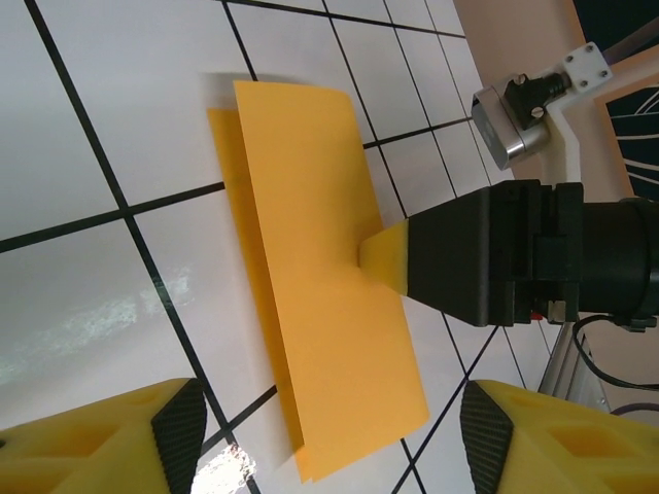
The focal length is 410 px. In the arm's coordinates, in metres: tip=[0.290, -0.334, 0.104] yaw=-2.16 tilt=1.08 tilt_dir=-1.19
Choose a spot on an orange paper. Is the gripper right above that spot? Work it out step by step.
Orange paper: pixel (301, 190)
Where the gripper would land: (153, 396)
Offset right in the picture ≈ 0.052 m
Offset up in the picture ≈ 0.101 m
Picture right, in the arm's axes = (cos(yaw), sin(yaw)) = (cos(-2.16), sin(-2.16)) = (-0.556, -0.831)
Picture up, in the arm's axes = (-sin(yaw), cos(yaw)) = (0.831, -0.556)
Move = offset right × picture right + offset up × picture up = 0.052 × (-0.556, -0.831) + 0.101 × (0.831, -0.556) = (0.055, -0.099) m
New position = tip + move = (0.290, -0.334) + (0.055, -0.099) = (0.345, -0.433) m
Distance to move = √(0.055² + (-0.099)²) = 0.113 m
Lined up (within 0.02 m)? 0.113 ≥ 0.02, so no
